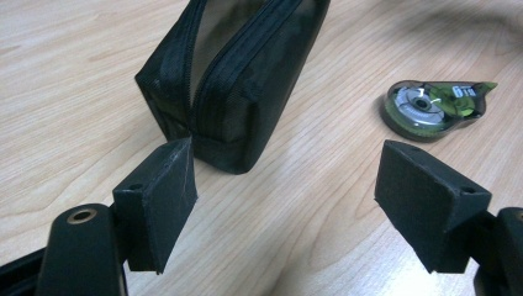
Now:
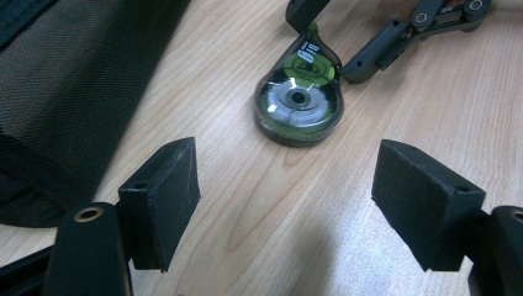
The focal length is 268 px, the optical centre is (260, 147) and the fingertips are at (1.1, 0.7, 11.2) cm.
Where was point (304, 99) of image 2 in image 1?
[426, 106]
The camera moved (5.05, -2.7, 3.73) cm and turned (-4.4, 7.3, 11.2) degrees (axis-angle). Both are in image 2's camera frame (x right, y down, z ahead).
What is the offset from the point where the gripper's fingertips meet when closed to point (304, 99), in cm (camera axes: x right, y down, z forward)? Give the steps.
Match in image 1: (426, 106)
Lens distortion: small
Corrected for the turn = (426, 106) rotated by (4.4, -7.3, -11.2) degrees = (372, 61)
Shift in x = 372 - 304 = 68 px
Pixels from centre = 372 - 260 = 112 px
Depth = (focal length * move right - pixels from centre * move ahead) / shift = (268 * 5.05 - 112 * 3.73) / 68 = (1353.4 - 417.76) / 68 = 935.64 / 68 = 13.8 cm
Right of the camera = (x - centre x) * depth / focal length = (304 - 260) * 13.8 / 268 = 2.3 cm
Down from the camera = (y - centre y) * depth / focal length = (99 - 147) * 13.8 / 268 = -2.5 cm
Offset = (right, down, depth) - fingertips = (2.3, -2.5, 13.8) - (1.1, 0.7, 11.2) = (1.2, -3.2, 2.6) cm
Between the fingers? no
